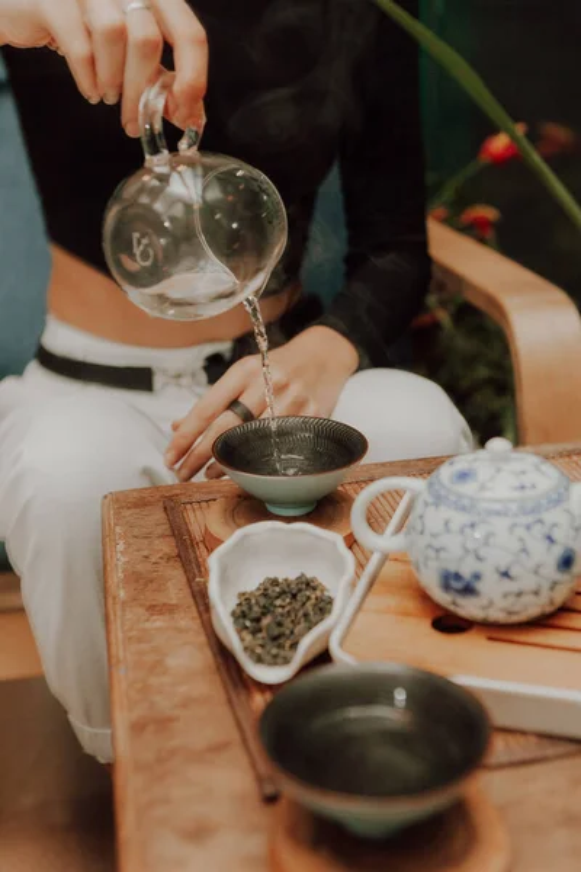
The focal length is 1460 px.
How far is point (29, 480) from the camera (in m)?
0.856
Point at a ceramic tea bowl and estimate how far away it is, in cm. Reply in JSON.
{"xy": [374, 744], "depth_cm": 57.3}
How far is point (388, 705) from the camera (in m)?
0.585
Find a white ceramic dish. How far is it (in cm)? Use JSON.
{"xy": [278, 561], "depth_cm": 73.3}
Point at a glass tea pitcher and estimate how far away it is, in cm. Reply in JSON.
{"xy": [191, 224], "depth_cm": 76.2}
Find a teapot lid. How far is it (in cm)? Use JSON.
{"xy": [500, 483], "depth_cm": 65.5}
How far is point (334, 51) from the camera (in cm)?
111.3
